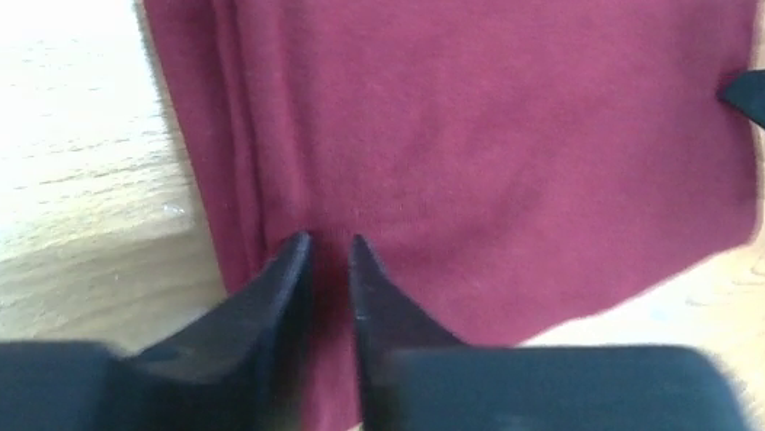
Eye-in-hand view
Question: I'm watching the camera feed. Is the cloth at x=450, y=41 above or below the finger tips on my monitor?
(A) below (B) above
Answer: B

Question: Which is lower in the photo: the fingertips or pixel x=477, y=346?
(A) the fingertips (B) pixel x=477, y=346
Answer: B

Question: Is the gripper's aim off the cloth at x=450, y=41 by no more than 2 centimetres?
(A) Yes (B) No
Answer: B

